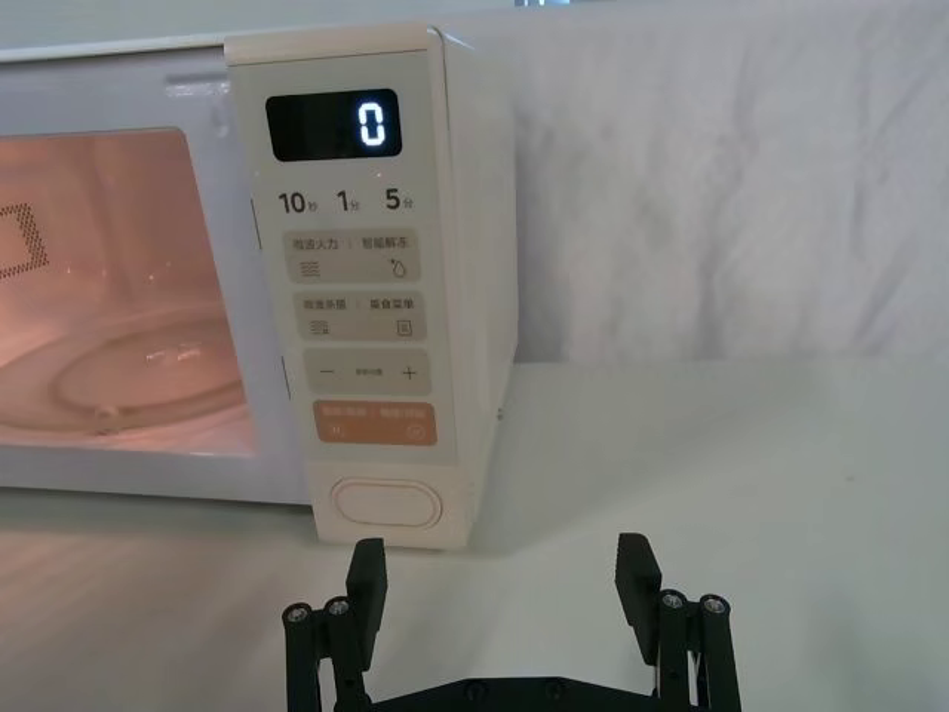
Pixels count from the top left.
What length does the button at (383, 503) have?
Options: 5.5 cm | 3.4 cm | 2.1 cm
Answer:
5.5 cm
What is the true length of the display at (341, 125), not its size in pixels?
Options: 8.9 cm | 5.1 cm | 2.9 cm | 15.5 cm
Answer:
5.1 cm
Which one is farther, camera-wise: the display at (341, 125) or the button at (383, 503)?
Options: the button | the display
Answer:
the button
